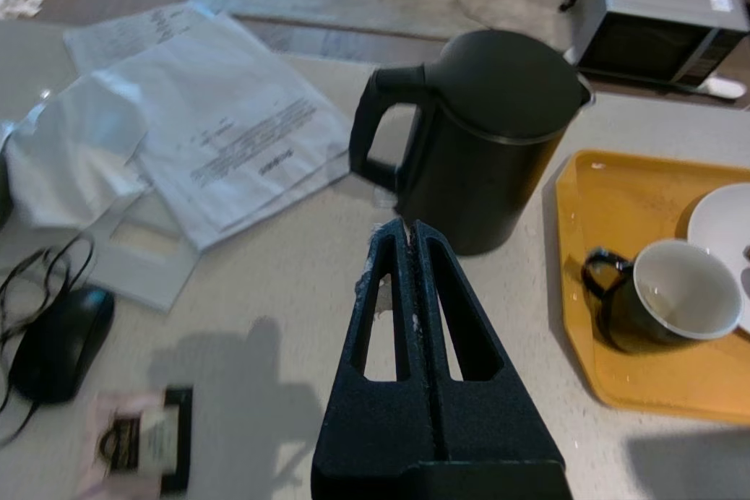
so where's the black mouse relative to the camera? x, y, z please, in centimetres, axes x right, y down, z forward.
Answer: (-27.6, 7.2, 43.0)
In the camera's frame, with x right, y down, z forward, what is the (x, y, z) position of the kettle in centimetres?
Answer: (10.7, -12.6, 36.1)
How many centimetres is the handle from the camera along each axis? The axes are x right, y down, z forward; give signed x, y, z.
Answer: (2.8, -13.6, 37.1)
